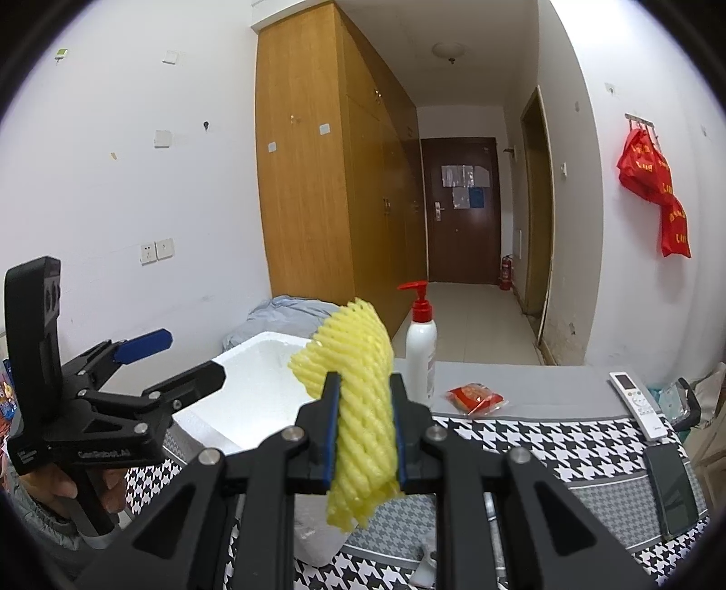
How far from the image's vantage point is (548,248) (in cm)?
217.0

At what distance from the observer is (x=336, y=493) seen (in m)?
0.073

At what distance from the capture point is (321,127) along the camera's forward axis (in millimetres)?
1262

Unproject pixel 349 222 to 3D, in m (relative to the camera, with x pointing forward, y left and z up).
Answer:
(1.413, 0.074, 0.453)

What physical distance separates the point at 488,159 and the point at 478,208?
2.353 feet

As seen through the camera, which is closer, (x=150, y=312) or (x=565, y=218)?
(x=150, y=312)

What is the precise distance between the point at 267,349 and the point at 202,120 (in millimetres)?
1440

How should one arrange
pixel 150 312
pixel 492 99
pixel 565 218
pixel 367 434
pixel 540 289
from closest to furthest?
pixel 367 434 < pixel 150 312 < pixel 565 218 < pixel 540 289 < pixel 492 99

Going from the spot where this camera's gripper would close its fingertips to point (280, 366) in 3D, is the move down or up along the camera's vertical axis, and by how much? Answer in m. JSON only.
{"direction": "down", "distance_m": 0.034}

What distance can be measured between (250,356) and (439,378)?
33.2 cm

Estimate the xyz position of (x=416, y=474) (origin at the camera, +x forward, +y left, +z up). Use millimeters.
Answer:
(63, -14, -44)

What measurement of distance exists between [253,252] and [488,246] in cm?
306.6

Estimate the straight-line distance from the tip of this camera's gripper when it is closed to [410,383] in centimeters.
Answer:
27.0

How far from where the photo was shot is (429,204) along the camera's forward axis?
355.8 cm

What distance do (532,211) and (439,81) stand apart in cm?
179.5

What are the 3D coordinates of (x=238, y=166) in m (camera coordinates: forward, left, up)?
(1.334, 0.721, 0.818)

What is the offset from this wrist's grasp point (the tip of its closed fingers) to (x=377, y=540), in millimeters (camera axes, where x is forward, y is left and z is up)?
(81, -13, -200)

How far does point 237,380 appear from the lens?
28.6 cm

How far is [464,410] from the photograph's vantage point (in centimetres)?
39.1

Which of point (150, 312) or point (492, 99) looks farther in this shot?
point (492, 99)

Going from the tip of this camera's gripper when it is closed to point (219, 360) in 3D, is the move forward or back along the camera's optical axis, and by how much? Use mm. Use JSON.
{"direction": "forward", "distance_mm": 142}

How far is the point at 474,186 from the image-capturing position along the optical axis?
10.651ft

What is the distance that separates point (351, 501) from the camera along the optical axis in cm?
6.9

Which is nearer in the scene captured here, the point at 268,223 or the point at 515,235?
the point at 268,223

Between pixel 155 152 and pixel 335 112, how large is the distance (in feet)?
3.065

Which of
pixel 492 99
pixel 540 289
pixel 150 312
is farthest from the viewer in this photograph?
pixel 492 99

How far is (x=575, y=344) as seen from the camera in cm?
119.9
